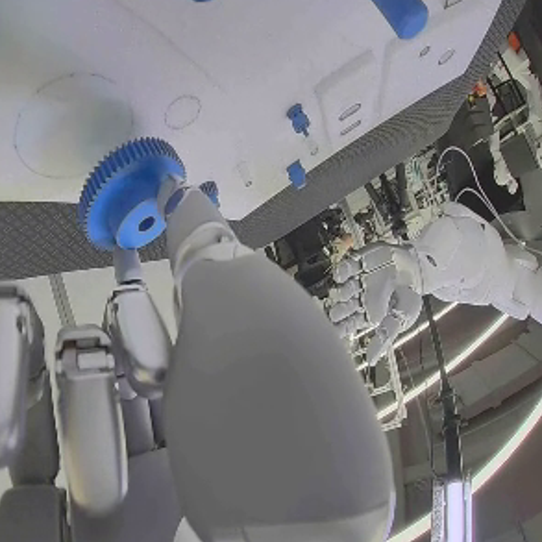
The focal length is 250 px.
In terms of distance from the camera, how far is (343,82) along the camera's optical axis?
0.600 ft

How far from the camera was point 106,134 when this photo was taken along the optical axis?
0.11 m

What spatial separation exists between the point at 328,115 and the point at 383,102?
0.288ft

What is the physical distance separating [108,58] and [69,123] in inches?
1.39

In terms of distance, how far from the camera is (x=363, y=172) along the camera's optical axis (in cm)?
55.4

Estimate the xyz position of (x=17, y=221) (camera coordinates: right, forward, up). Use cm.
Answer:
(-17.2, 11.2, 3.4)

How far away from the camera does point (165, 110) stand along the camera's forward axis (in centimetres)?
12.6

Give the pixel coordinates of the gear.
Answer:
[132,198]

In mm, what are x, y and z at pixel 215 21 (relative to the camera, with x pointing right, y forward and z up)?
(-19, 95, 94)

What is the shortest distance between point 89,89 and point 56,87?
16 millimetres

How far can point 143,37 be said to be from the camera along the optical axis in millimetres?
81

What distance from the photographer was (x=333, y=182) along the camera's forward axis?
50.4cm

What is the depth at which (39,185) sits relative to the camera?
0.10 meters

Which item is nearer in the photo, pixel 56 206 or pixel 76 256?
pixel 56 206

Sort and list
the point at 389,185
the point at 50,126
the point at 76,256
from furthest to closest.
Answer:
the point at 389,185
the point at 76,256
the point at 50,126

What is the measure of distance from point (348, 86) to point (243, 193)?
0.17 m

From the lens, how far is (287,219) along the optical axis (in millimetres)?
591

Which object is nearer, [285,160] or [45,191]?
[45,191]
